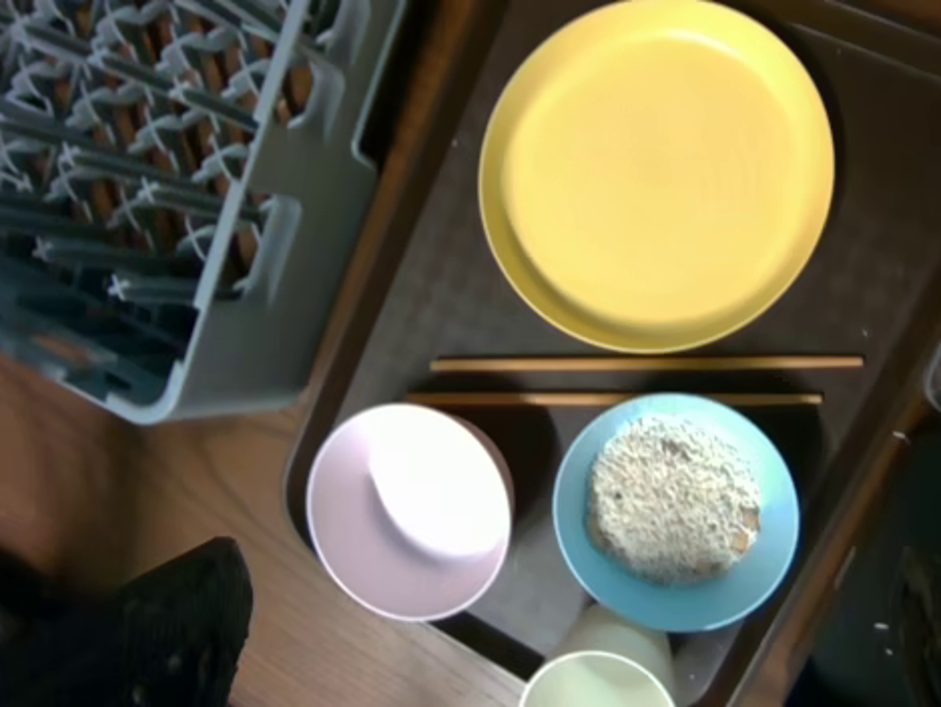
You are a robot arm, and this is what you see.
What's the lateral misalignment of the round yellow plate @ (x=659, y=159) relative to the jaws? A rough figure will do.

right by 5 cm

how far do I still have to push forward to be even with the round yellow plate
A rough figure will do.

30 cm

What 3D move, in the hand's own frame, puts the fingertips on the black tray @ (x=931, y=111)? A rough figure will do.

right by 19 cm, up by 5 cm, forward by 28 cm

Is the wooden chopstick @ (x=811, y=398) sitting left or right of the fingertips?

right

Along the gripper's forward direction, how far do the fingertips have left to the wooden chopstick @ (x=811, y=398)? A rough figure will do.

24 cm

